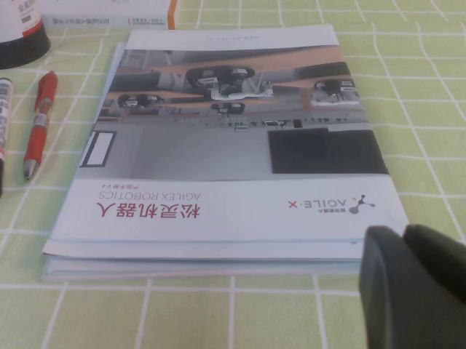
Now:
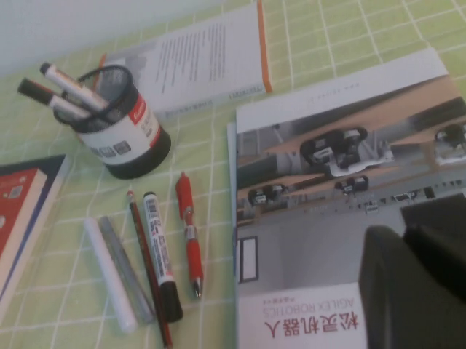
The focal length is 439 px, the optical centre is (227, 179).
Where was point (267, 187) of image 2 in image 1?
[142, 95]
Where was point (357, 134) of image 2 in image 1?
[245, 72]
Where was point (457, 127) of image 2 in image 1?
[336, 82]
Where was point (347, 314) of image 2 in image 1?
[190, 205]
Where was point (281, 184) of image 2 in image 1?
[157, 96]
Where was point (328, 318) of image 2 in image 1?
[169, 207]
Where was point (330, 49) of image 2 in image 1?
[240, 13]
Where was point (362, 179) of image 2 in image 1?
[239, 105]
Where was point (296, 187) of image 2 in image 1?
[172, 101]
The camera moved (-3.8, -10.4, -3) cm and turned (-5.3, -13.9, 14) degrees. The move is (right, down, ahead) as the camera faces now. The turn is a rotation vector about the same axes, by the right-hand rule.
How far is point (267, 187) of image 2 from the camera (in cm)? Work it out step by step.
Match in image 1: (142, 95)
Lens distortion: small
Corrected for the turn = (142, 95) rotated by (5.3, 13.9, -14) degrees = (225, 65)
Parallax in y = 65 - 187 = -122 px
Pixels from centre = 65 - 179 = -114 px
Depth = (focal length × move down - pixels from centre × move ahead) / parallax = (439 × (-10.4) - (-114) × (-3)) / (-122) = (-4565.6 - 342) / (-122) = -4907.6 / (-122) = 40.2 cm
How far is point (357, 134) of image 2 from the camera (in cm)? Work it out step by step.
Match in image 1: (245, 72)
Lens distortion: small
Corrected for the turn = (245, 72) rotated by (5.3, 13.9, -14) degrees = (322, 9)
Parallax in y = 9 - 134 = -125 px
Pixels from centre = 9 - 179 = -170 px
Depth = (focal length × move down - pixels from centre × move ahead) / parallax = (439 × (-10.4) - (-170) × (-3)) / (-125) = (-4565.6 - 510) / (-125) = -5075.6 / (-125) = 40.6 cm
